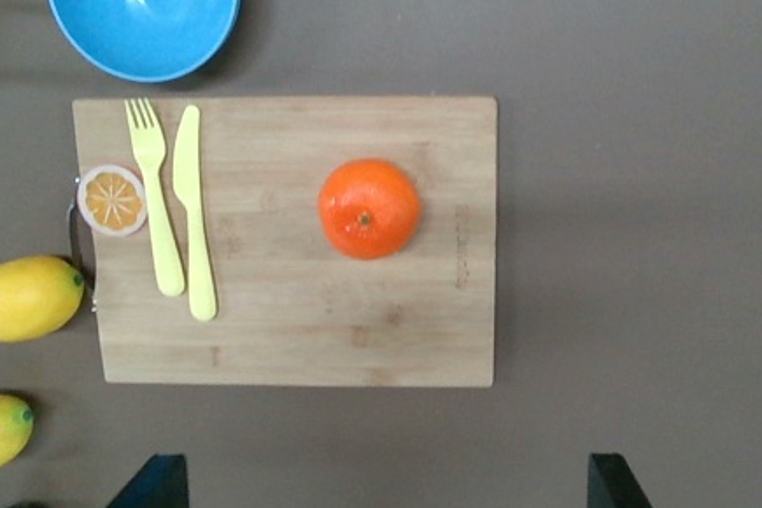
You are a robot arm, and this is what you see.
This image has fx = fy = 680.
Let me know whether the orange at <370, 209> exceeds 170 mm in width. no
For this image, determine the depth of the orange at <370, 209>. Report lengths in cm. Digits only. 48.4
